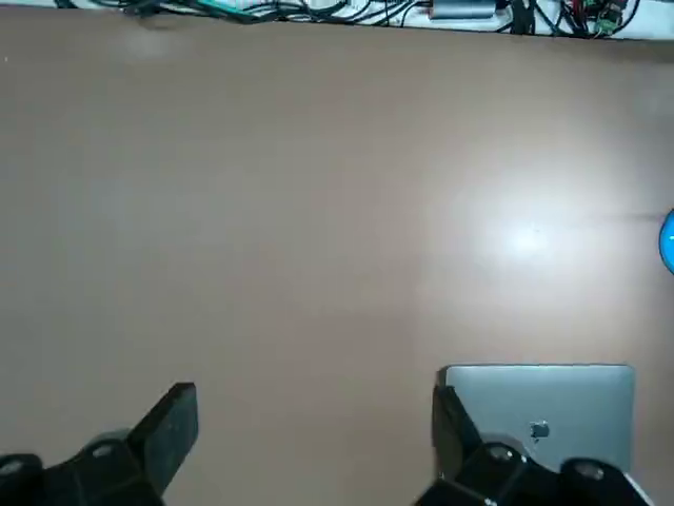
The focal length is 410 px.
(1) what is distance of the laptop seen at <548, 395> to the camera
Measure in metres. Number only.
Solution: 0.639
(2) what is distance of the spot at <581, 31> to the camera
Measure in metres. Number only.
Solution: 0.619
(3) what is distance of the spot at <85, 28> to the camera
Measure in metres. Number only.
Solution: 0.607
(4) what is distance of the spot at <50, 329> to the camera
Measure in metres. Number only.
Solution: 0.630
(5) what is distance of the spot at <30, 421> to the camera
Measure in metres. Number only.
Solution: 0.637
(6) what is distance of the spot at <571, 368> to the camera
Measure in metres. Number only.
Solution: 0.638
